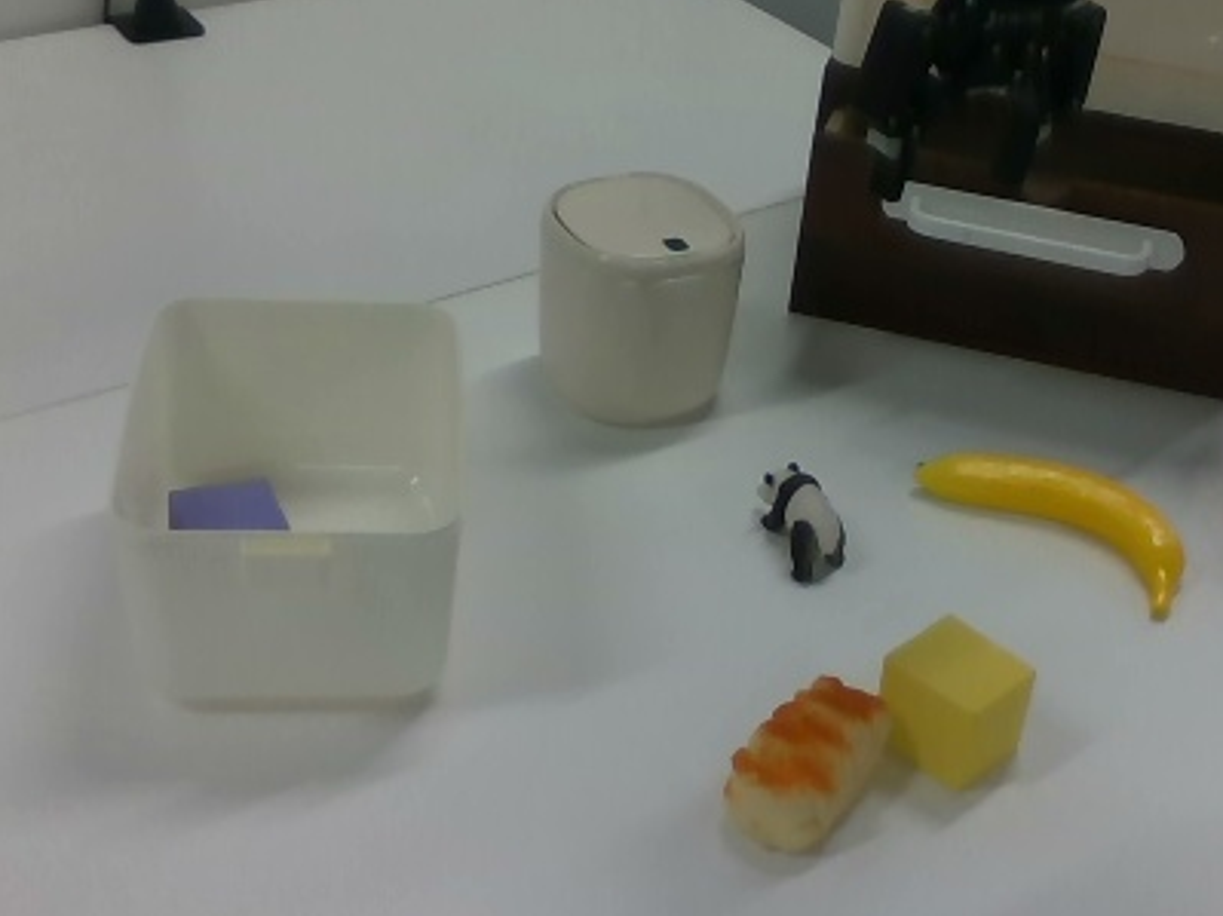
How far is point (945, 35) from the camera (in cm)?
93.8
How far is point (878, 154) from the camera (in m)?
0.970
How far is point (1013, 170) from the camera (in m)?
1.030
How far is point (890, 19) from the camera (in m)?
0.930
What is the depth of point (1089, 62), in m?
1.004
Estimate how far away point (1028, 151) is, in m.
1.019
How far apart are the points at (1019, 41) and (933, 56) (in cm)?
4.4
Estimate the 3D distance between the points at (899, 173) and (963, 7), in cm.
9.1
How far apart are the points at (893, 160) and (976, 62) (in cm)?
6.5
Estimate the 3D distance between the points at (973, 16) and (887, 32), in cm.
4.5
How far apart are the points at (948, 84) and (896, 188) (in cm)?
6.1
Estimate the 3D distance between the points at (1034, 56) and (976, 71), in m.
0.037
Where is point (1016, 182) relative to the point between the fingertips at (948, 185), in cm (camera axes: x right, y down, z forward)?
4.0, -0.4, 1.8
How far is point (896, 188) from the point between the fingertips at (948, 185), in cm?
5.1
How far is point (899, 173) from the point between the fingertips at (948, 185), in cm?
5.3
